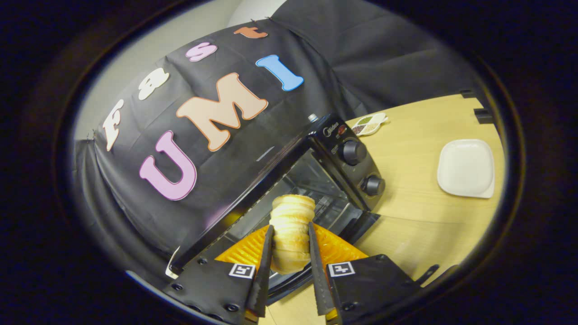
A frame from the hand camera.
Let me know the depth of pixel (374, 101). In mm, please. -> 769
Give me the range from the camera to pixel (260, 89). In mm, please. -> 596
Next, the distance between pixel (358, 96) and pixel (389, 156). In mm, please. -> 755
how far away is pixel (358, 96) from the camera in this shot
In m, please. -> 0.814
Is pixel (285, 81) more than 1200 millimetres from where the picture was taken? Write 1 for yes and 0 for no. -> 0
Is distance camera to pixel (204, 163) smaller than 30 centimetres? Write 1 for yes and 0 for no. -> 0
